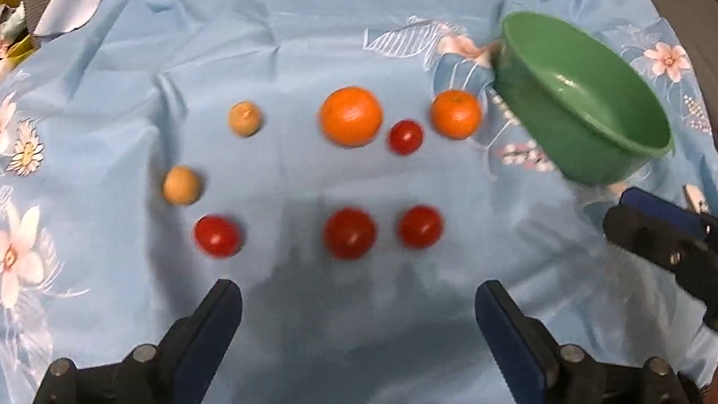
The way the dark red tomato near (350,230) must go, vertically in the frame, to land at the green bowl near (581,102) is up.
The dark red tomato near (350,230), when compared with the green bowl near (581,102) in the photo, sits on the left.
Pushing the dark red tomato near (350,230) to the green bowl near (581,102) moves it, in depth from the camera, farther
